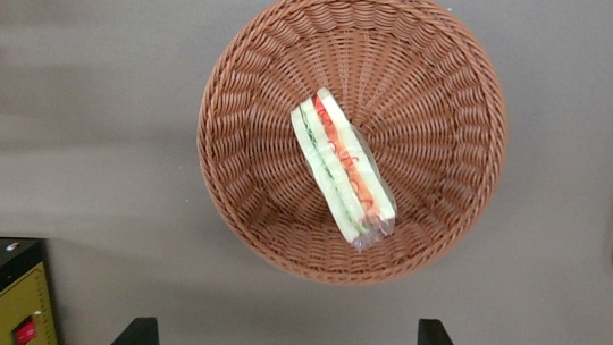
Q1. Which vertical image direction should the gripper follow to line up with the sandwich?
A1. up

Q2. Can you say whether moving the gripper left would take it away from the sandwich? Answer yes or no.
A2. yes

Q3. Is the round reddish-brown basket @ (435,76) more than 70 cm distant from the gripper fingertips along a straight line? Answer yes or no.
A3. no

